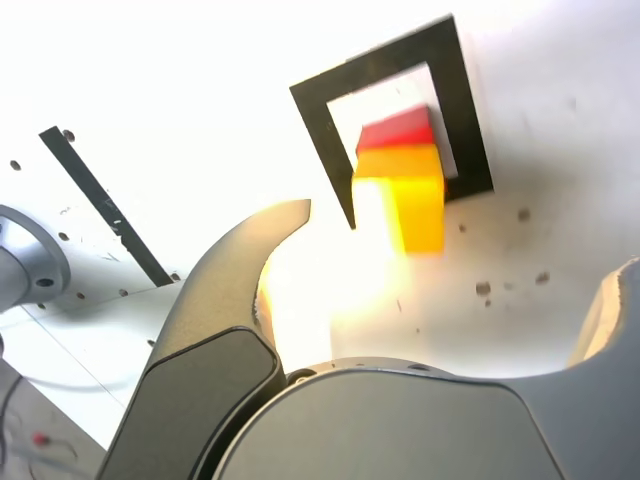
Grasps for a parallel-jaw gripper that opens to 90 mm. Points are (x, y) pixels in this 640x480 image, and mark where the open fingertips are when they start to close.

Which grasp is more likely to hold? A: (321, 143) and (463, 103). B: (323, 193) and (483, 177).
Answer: B

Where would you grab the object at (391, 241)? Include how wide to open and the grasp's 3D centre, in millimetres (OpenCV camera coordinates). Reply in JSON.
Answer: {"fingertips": [[341, 203], [466, 176]], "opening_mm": 63, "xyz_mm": [42, -25, 195]}

